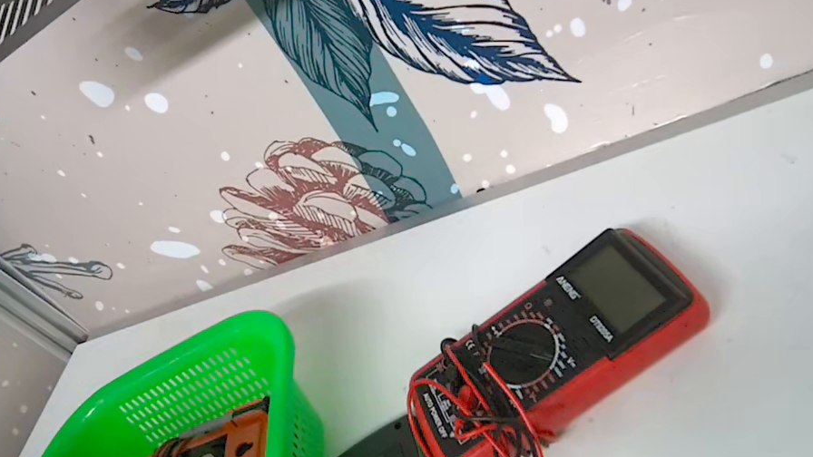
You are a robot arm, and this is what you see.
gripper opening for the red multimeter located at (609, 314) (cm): 8
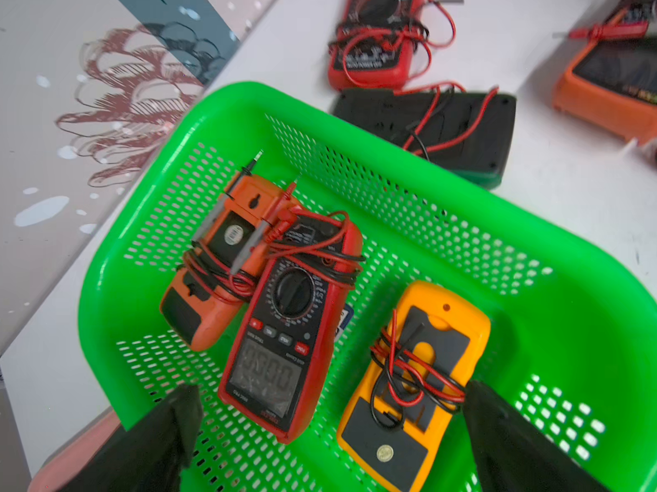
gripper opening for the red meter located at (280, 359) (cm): 8
